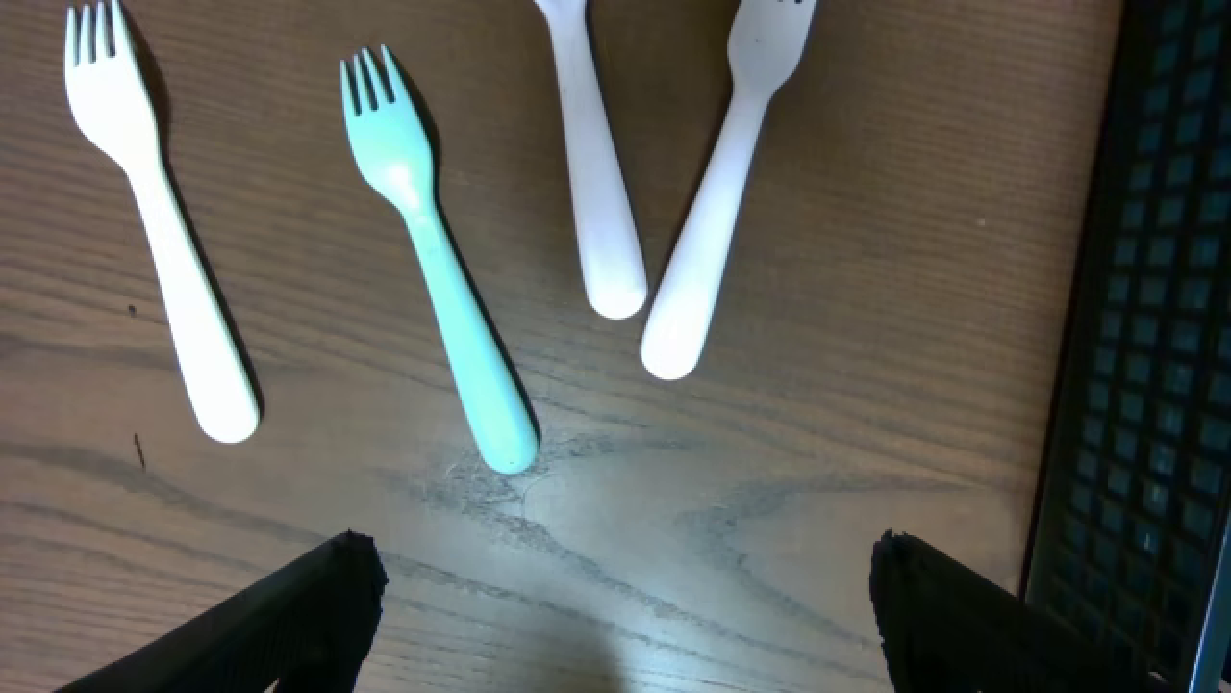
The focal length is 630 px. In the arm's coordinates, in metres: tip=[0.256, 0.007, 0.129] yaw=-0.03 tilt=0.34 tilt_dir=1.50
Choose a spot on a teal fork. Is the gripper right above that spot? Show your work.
Teal fork: pixel (391, 147)
Where the gripper would land: (612, 392)
Offset right in the picture ≈ -0.077 m
Offset up in the picture ≈ 0.087 m
Picture right, in the arm's axes = (cos(yaw), sin(yaw)) = (cos(-0.03), sin(-0.03)) = (1.000, -0.030)
Picture up, in the arm's axes = (-sin(yaw), cos(yaw)) = (0.030, 1.000)
Move = offset right × picture right + offset up × picture up = -0.077 × (1.000, -0.030) + 0.087 × (0.030, 1.000) = (-0.074, 0.089) m
New position = tip + move = (0.256, 0.007) + (-0.074, 0.089) = (0.182, 0.096) m
Distance to move = √((-0.074)² + 0.089²) = 0.116 m
Lined up (within 0.02 m)? 0.116 ≥ 0.02, so no
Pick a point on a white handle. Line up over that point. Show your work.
White handle: pixel (681, 314)
Where the gripper would land: (612, 392)
Offset right in the picture ≈ 0.024 m
Offset up in the picture ≈ 0.030 m
Picture right, in the arm's axes = (cos(yaw), sin(yaw)) = (cos(-0.03), sin(-0.03)) = (1.000, -0.030)
Picture up, in the arm's axes = (-sin(yaw), cos(yaw)) = (0.030, 1.000)
Move = offset right × picture right + offset up × picture up = 0.024 × (1.000, -0.030) + 0.030 × (0.030, 1.000) = (0.025, 0.029) m
New position = tip + move = (0.256, 0.007) + (0.025, 0.029) = (0.281, 0.036) m
Distance to move = √(0.025² + 0.029²) = 0.038 m
Lined up before the move (within 0.02 m)? 0.038 ≥ 0.02, so no
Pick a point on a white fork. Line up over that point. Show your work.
White fork: pixel (108, 99)
Where the gripper would land: (612, 392)
Offset right in the picture ≈ -0.173 m
Offset up in the picture ≈ 0.102 m
Picture right, in the arm's axes = (cos(yaw), sin(yaw)) = (cos(-0.03), sin(-0.03)) = (1.000, -0.030)
Picture up, in the arm's axes = (-sin(yaw), cos(yaw)) = (0.030, 1.000)
Move = offset right × picture right + offset up × picture up = -0.173 × (1.000, -0.030) + 0.102 × (0.030, 1.000) = (-0.170, 0.107) m
New position = tip + move = (0.256, 0.007) + (-0.170, 0.107) = (0.086, 0.114) m
Distance to move = √((-0.170)² + 0.107²) = 0.201 m
Lined up before the move (within 0.02 m)? 0.201 ≥ 0.02, so no
